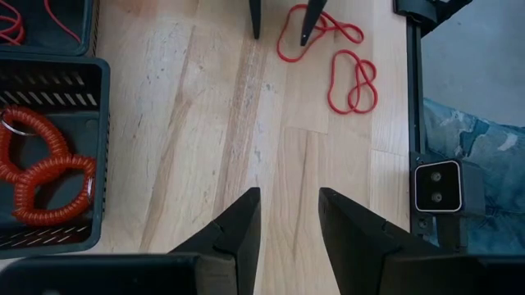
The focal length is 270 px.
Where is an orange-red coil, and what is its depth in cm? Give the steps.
Position in the image: (37, 217)
Endpoints: (52, 225), (56, 156)
Span in the image = √((56 - 52)² + (225 - 156)²) = 69 px
Real span ≈ 4.5 cm
Distance from the camera = focal length · real span / span in the image = 270 · 4.5 / 69 = 17.6 cm
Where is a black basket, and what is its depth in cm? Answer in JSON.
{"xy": [57, 85], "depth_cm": 17.5}
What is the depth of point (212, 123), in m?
0.23
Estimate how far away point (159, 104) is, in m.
0.22
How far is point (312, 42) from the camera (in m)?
0.27
